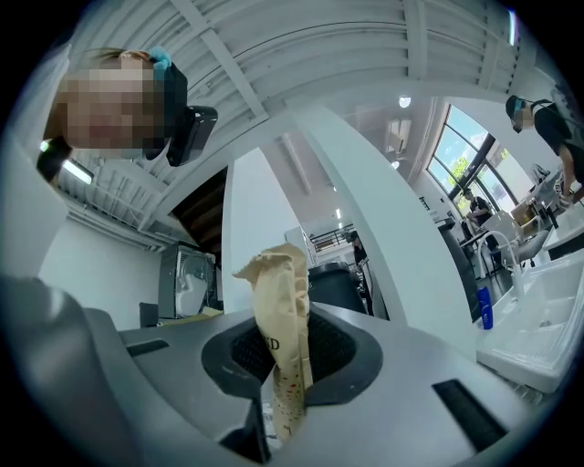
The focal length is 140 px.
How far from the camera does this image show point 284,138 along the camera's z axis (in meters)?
4.332

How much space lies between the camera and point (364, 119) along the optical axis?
366.9 centimetres

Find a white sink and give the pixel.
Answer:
(548, 319)

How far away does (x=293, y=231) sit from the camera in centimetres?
212.3

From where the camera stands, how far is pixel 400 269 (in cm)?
31.8

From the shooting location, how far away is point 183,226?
6.493 ft

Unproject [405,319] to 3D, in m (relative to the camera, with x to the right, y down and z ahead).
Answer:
(0.295, 0.223, 0.272)

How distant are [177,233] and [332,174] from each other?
2.939 metres

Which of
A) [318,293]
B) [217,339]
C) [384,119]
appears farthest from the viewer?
[384,119]

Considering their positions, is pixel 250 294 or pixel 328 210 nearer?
pixel 250 294

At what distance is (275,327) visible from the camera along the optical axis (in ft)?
0.257

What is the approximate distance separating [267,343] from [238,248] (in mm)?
976

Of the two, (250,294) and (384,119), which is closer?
(250,294)

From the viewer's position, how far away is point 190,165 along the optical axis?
1329 millimetres

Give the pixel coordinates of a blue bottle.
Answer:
(486, 309)

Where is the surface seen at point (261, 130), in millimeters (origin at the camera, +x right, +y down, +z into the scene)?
(-319, -1034, 1163)

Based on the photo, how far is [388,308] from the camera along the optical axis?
44.9 cm

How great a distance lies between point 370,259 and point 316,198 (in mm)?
5891

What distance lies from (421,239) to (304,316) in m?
0.430

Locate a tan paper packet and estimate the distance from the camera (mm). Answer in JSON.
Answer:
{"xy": [282, 301], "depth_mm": 81}
